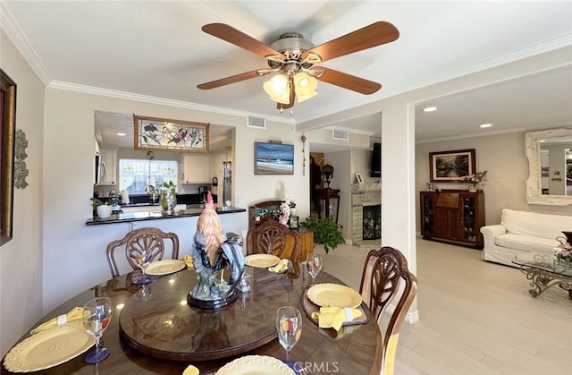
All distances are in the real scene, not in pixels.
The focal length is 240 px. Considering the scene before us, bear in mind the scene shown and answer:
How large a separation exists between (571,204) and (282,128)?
5.16 metres

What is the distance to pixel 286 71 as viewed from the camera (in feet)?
5.49

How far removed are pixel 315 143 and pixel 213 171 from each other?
3001mm

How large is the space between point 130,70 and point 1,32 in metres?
0.78

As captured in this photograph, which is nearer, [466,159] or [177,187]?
[466,159]

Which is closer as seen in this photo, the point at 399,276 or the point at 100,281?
the point at 399,276

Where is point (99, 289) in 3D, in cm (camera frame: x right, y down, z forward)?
(-117, 64, 154)

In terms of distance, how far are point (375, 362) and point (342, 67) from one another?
207cm

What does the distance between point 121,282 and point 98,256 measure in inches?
53.1

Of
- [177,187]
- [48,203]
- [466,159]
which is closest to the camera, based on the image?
[48,203]

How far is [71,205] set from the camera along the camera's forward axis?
251 centimetres

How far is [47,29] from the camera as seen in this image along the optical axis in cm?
158

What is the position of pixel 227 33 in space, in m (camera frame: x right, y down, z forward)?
(-0.29, -0.75, 1.19)

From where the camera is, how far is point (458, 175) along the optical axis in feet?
18.3

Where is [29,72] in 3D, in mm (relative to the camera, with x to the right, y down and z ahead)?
(-2026, -902, 1929)

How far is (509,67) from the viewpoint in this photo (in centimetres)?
189

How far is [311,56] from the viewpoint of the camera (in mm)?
1504

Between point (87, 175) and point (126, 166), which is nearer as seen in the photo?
point (87, 175)

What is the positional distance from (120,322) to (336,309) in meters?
0.99

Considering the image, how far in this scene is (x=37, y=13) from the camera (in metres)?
1.43

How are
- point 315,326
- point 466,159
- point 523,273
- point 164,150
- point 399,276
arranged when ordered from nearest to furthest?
point 315,326 < point 399,276 < point 164,150 < point 523,273 < point 466,159

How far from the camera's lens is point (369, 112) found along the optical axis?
2.88 meters

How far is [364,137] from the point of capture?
509 cm
